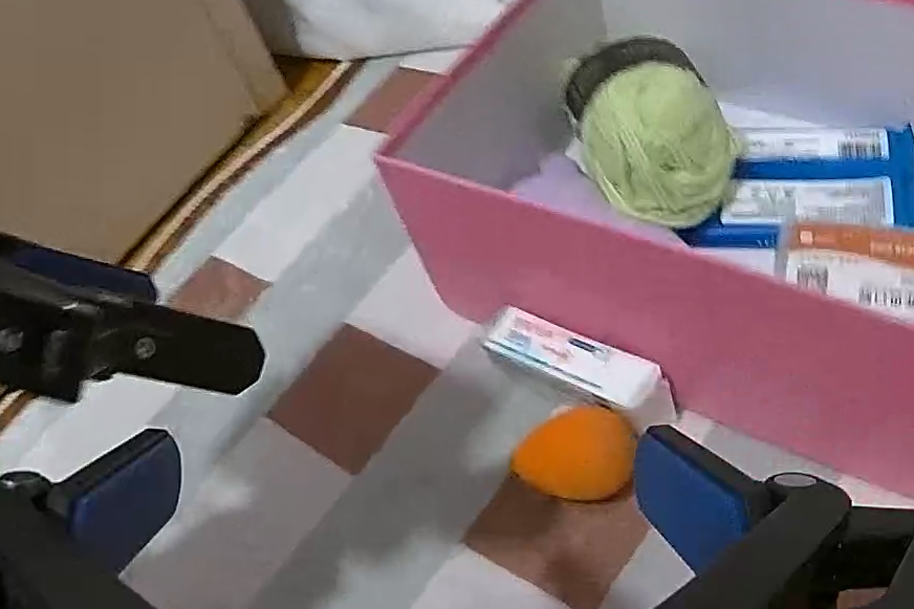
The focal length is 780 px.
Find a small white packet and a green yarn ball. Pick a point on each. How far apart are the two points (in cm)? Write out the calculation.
Small white packet: at (567, 353), depth ≈ 31.8 cm
Green yarn ball: at (660, 136), depth ≈ 34.3 cm
Gap in the image plane ≈ 10.8 cm
Depth gap = 34.3 - 31.8 = 2.5 cm
Total distance = √(gap in the image plane² + depth gap²) = √(10.8² + 2.5²) = 11.1 cm
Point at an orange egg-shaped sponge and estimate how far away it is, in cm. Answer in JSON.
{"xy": [573, 451], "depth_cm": 29.7}
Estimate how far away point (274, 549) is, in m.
0.346
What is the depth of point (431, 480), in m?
0.346
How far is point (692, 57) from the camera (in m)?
0.426
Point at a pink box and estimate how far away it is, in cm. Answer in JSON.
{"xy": [676, 309], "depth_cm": 27.0}
